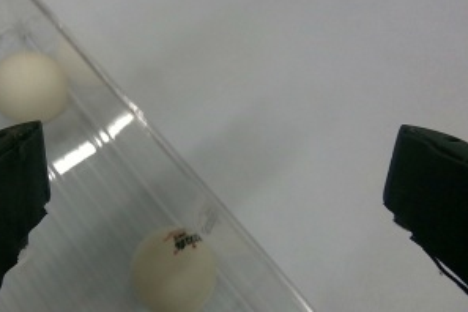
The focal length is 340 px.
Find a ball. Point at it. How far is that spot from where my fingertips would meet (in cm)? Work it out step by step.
Where the fingertips would meet: at (213, 145), depth ≈ 11.4 cm
Ball: at (174, 267), depth ≈ 14.4 cm
Ahead = object depth - fingertip depth = 14.4 - 11.4 = 3.0 cm
Right of the fingertips ≈ -1.4 cm
Down from the fingertips ≈ 5.3 cm
Distance = sqrt(ahead^2 + right^2 + down^2) = sqrt(3.0^2 + (-1.4)^2 + 5.3^2) = 6.2 cm
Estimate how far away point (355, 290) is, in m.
0.189
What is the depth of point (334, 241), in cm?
19.8
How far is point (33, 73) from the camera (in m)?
0.212
